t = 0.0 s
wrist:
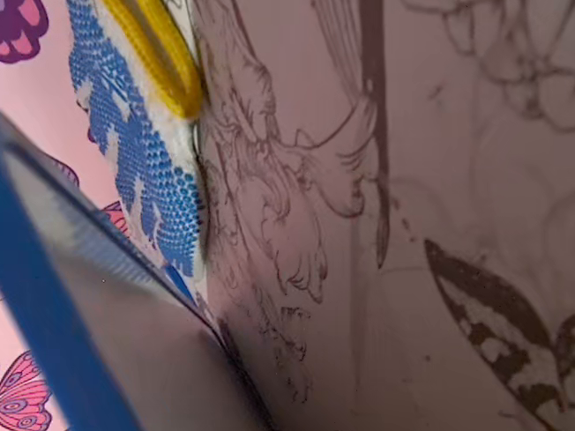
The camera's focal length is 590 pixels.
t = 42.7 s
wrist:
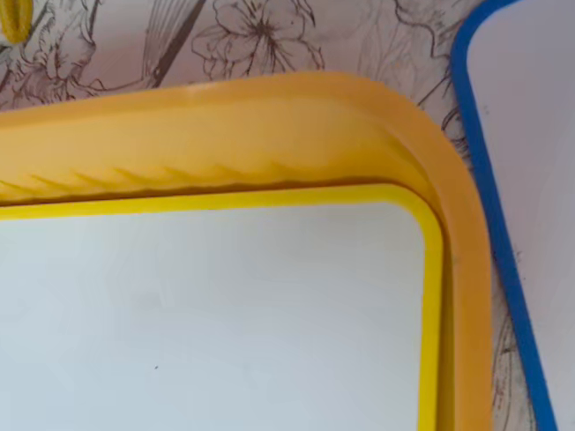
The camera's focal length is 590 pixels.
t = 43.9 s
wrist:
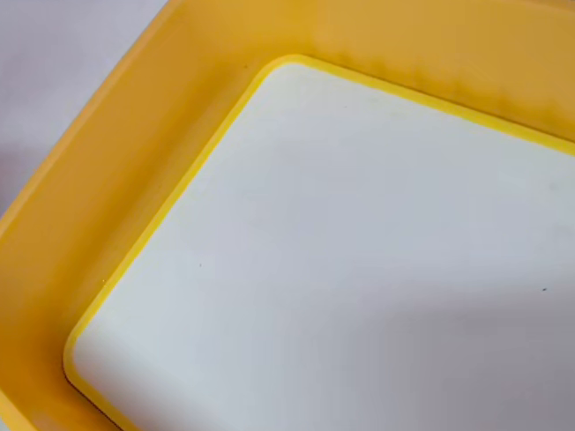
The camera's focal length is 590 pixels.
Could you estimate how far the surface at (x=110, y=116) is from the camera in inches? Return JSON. {"value_in": 12}
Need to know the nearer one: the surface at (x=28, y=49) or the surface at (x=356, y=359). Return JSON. {"value": "surface at (x=356, y=359)"}
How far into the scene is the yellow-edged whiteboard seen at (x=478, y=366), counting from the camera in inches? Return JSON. {"value_in": 10}
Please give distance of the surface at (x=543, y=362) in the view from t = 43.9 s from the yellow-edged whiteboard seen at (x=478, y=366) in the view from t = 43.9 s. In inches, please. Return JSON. {"value_in": 1}
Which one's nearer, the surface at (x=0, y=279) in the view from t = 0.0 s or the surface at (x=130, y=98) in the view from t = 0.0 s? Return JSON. {"value": "surface at (x=0, y=279) in the view from t = 0.0 s"}
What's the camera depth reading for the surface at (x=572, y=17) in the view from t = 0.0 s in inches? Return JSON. {"value_in": 3}
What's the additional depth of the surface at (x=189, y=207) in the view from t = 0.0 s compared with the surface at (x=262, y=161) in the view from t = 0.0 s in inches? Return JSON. {"value_in": 3}
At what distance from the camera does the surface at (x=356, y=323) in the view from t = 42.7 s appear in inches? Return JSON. {"value_in": 8}
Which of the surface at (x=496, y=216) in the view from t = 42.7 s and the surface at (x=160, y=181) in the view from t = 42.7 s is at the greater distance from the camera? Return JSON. {"value": "surface at (x=160, y=181) in the view from t = 42.7 s"}
